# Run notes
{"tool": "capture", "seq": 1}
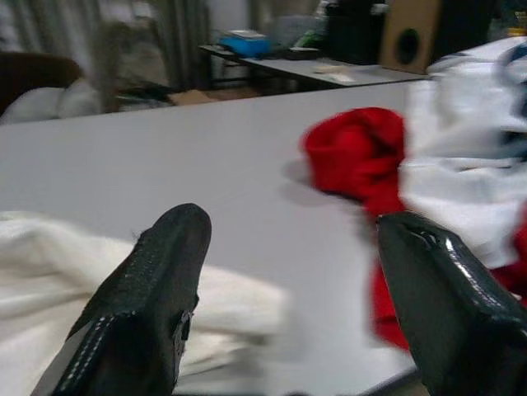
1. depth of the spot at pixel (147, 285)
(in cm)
Around 6.2 cm.
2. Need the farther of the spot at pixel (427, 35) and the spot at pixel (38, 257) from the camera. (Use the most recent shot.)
The spot at pixel (427, 35).
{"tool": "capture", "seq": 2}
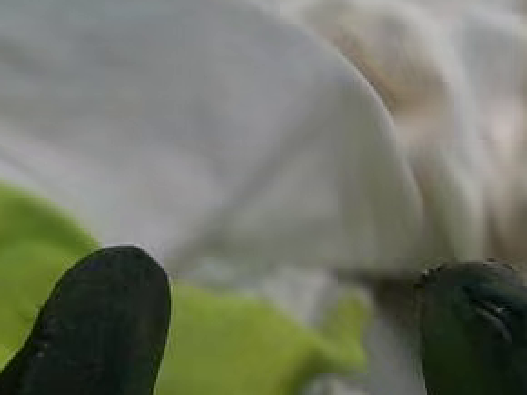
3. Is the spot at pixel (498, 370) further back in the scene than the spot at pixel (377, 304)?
No.
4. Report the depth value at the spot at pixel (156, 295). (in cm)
Around 8.9 cm.
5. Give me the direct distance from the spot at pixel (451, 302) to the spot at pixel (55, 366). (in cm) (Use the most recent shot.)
Around 4.6 cm.
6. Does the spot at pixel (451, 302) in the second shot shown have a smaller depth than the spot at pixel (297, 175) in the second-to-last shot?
Yes.
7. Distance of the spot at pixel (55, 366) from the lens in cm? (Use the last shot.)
Around 6.7 cm.
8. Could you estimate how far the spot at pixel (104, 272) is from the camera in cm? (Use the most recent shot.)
Around 8.5 cm.
